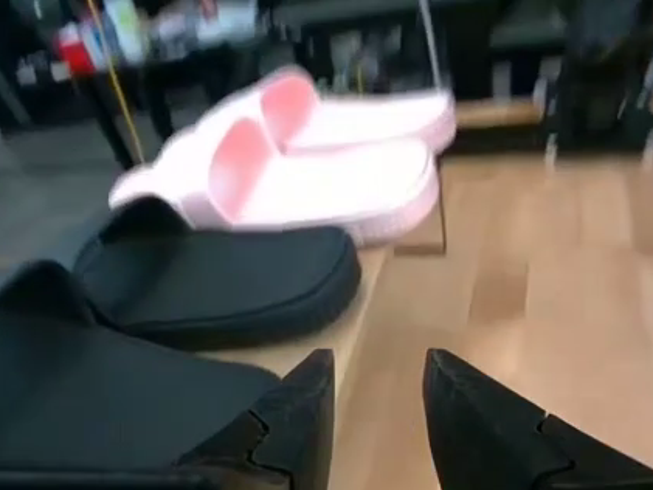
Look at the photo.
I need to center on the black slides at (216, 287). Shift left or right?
left
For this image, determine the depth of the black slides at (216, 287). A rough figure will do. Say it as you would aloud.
twenty-six centimetres
